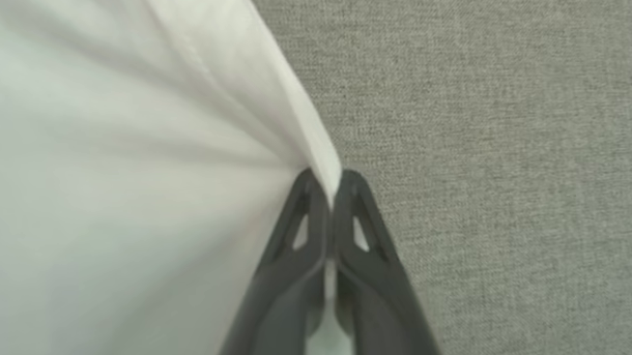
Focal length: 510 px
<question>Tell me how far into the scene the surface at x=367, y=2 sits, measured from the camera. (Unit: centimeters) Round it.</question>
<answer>Looks like 15 centimeters.</answer>
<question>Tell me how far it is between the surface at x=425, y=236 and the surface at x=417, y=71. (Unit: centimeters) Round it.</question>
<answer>They're about 5 centimeters apart.</answer>
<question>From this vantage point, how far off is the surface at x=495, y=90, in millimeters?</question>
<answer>159 millimeters from the camera.</answer>
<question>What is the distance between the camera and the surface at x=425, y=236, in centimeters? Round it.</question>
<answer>Depth: 15 centimeters.</answer>
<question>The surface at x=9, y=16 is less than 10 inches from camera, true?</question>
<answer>Yes.</answer>
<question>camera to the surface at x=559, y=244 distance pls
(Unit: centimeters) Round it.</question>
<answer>I'd say 17 centimeters.</answer>
